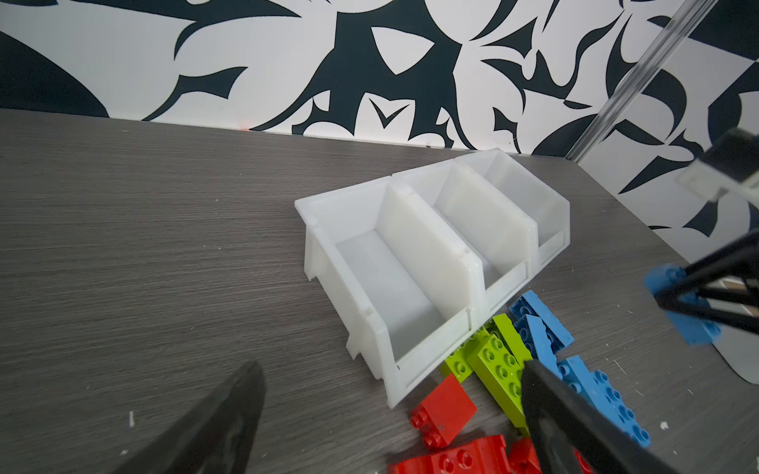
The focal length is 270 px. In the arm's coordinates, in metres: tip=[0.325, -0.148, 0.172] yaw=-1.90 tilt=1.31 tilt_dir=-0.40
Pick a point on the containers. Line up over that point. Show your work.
Containers: pixel (463, 263)
Where the gripper would land: (333, 463)
Offset right in the picture ≈ 0.097 m
Offset up in the picture ≈ 0.133 m
Picture right, in the arm's axes = (cos(yaw), sin(yaw)) = (cos(-1.90), sin(-1.90)) = (-0.323, -0.946)
Picture up, in the arm's axes = (-sin(yaw), cos(yaw)) = (0.946, -0.323)
Move = offset right × picture right + offset up × picture up = 0.097 × (-0.323, -0.946) + 0.133 × (0.946, -0.323) = (0.094, -0.135) m
Goal = tip + move = (0.325, -0.148) + (0.094, -0.135) = (0.419, -0.283) m
Distance to move = √(0.094² + (-0.135)²) = 0.165 m
Lined up to begin with (within 0.02 m)? 0.165 ≥ 0.02, so no
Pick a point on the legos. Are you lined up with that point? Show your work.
Legos: pixel (499, 369)
Where the gripper would land: (333, 463)
Offset right in the picture ≈ 0.131 m
Offset up in the picture ≈ 0.056 m
Picture right, in the arm's axes = (cos(yaw), sin(yaw)) = (cos(-1.90), sin(-1.90)) = (-0.323, -0.946)
Picture up, in the arm's axes = (-sin(yaw), cos(yaw)) = (0.946, -0.323)
Move = offset right × picture right + offset up × picture up = 0.131 × (-0.323, -0.946) + 0.056 × (0.946, -0.323) = (0.011, -0.142) m
Goal = tip + move = (0.325, -0.148) + (0.011, -0.142) = (0.336, -0.290) m
Distance to move = √(0.011² + (-0.142)²) = 0.142 m
Lined up (within 0.02 m)? 0.142 ≥ 0.02, so no
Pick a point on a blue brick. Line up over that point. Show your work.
Blue brick: pixel (690, 330)
Where the gripper would land: (333, 463)
Offset right in the picture ≈ 0.301 m
Offset up in the picture ≈ 0.081 m
Picture right, in the arm's axes = (cos(yaw), sin(yaw)) = (cos(-1.90), sin(-1.90)) = (-0.323, -0.946)
Picture up, in the arm's axes = (-sin(yaw), cos(yaw)) = (0.946, -0.323)
Move = offset right × picture right + offset up × picture up = 0.301 × (-0.323, -0.946) + 0.081 × (0.946, -0.323) = (-0.021, -0.311) m
Goal = tip + move = (0.325, -0.148) + (-0.021, -0.311) = (0.304, -0.459) m
Distance to move = √((-0.021)² + (-0.311)²) = 0.312 m
Lined up to begin with (within 0.02 m)? 0.312 ≥ 0.02, so no
